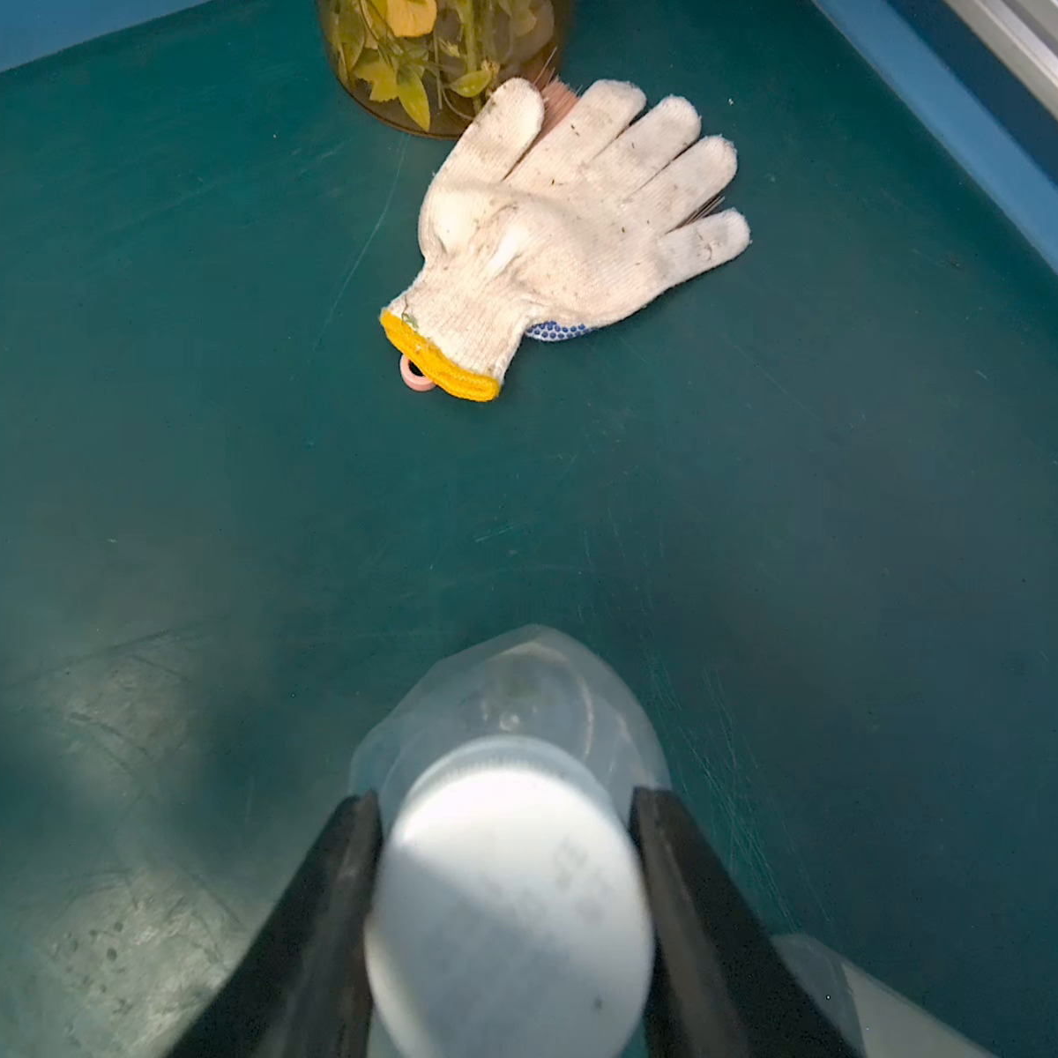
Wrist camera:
10 centimeters of clearance, enough for the white work glove?
no
Find the distance between the white work glove at (562,240) and the white screw cap at (509,905). Give it in cm.
27.9 centimeters
Which is closest to the camera between the white screw cap and the green mat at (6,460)?
the white screw cap
